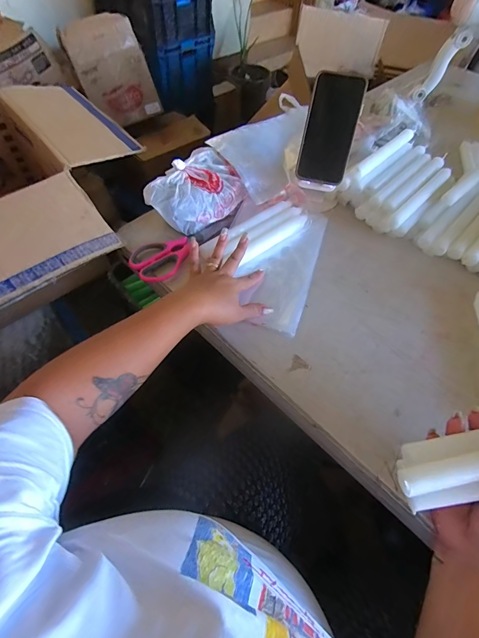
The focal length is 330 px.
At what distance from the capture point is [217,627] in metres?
0.18

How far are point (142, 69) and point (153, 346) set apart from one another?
1463 mm

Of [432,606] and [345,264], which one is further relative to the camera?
[345,264]

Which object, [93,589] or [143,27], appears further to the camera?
[143,27]

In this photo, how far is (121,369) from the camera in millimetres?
360

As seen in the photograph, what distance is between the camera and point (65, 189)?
0.50 meters

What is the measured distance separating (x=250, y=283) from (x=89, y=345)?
236 mm

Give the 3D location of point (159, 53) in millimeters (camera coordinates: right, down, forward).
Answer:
(-379, -1265, 1562)

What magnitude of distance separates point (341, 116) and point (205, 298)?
39.4 cm

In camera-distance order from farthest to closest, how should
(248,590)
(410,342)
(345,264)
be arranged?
(345,264) → (410,342) → (248,590)

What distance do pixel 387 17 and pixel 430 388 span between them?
1439mm

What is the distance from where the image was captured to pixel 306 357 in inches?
17.43

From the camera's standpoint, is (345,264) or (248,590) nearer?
(248,590)

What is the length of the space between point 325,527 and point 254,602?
0.70m

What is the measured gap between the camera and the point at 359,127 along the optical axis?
2.315ft

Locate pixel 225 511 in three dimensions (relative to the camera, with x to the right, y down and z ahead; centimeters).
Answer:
(-1.8, 25.9, 44.1)

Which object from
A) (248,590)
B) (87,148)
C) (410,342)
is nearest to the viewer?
(248,590)

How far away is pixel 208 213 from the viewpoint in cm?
54.5

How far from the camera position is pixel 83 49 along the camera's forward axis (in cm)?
127.7

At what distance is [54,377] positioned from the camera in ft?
1.09

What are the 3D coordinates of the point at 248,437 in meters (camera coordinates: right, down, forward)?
(0.015, 0.200, 0.550)

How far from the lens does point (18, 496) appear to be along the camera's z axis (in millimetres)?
216

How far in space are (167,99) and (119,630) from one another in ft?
6.72
